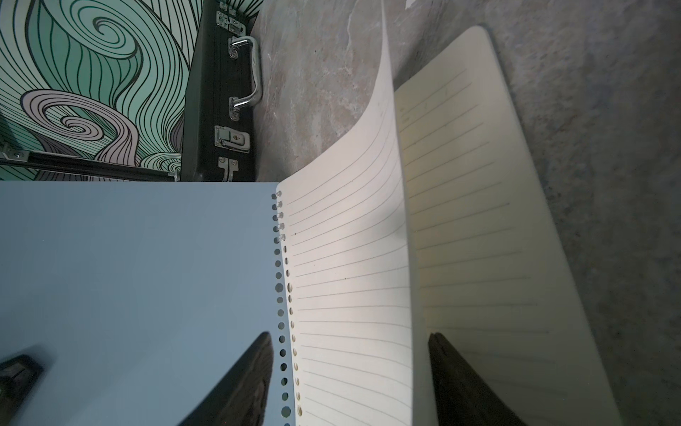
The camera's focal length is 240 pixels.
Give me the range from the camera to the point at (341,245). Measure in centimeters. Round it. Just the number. 16
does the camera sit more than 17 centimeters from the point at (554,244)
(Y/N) N.
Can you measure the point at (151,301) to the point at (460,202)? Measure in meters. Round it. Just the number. 0.21
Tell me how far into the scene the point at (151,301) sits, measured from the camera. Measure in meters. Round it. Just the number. 0.17
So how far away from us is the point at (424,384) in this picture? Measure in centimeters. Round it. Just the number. 10
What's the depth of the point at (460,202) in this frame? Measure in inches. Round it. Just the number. 4
